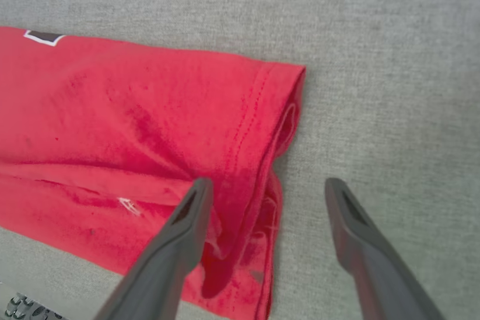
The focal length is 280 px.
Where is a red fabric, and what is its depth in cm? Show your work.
Pixel: (66, 124)
Endpoints: (69, 252), (101, 39)
Apparent size = √((101 - 69)² + (252 - 39)²) = 215 px
Physical size ≈ 14.3 cm
Depth = focal length × physical size / apparent size = 280 × 14.3 / 215 = 18.6 cm
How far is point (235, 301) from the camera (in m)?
0.153
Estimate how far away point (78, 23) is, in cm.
17.7
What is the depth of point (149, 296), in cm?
6.4
